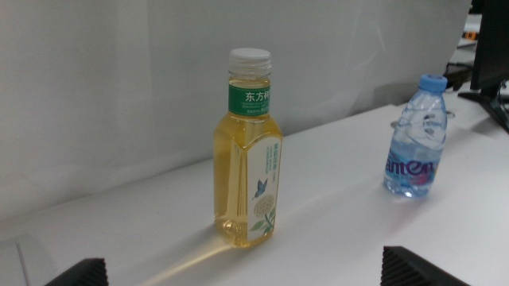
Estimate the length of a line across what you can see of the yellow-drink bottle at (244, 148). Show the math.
True size ≈ 6.3 cm
Edges: (213, 148), (281, 148)
Apparent size = 281 - 213 = 68 px
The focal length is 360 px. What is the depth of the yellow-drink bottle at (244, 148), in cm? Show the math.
Distance = focal length × true size / apparent size = 360 × 6.3 / 68 = 33.4 cm
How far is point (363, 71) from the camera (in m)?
0.747
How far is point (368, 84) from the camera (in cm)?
78.2
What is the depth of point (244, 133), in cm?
30.9
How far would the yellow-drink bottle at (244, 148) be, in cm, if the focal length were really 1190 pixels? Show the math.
Distance = focal length × true size / apparent size = 1190 × 6.3 / 68 = 110.2 cm
